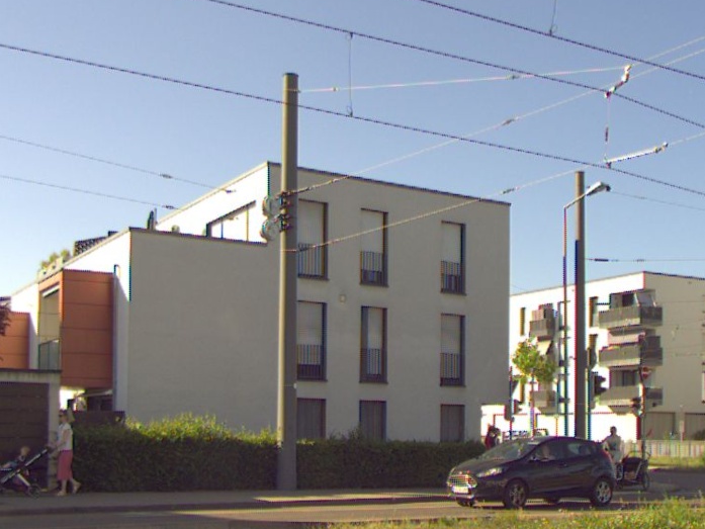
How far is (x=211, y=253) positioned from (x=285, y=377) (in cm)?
550

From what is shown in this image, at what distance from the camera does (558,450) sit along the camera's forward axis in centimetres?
2108

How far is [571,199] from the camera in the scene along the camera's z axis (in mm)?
34847

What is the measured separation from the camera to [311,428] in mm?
29754

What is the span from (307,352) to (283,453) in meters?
6.22

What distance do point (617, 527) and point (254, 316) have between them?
17.1 metres

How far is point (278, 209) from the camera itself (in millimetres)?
24955

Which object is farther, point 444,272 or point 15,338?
point 15,338

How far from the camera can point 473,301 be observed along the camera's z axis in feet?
111

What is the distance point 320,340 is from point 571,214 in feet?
33.7

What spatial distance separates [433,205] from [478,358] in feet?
16.8

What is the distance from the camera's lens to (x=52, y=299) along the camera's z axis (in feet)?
96.8

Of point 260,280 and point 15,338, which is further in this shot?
point 15,338

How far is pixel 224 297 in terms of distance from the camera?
93.0 ft

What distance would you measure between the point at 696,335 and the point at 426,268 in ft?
175

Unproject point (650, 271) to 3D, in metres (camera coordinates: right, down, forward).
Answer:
(22.57, 0.61, 77.51)

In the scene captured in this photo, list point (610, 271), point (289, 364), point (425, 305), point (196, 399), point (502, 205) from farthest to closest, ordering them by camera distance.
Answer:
point (610, 271)
point (502, 205)
point (425, 305)
point (289, 364)
point (196, 399)

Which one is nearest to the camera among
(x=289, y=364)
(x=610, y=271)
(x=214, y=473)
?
(x=214, y=473)

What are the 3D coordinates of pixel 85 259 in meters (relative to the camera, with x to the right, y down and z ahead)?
(-8.08, -0.16, 29.98)

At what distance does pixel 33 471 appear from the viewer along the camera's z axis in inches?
793

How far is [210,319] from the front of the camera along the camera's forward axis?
2804cm

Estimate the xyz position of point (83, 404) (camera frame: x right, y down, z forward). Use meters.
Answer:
(-7.08, 3.48, 25.63)

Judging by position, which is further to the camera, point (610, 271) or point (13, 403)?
point (610, 271)
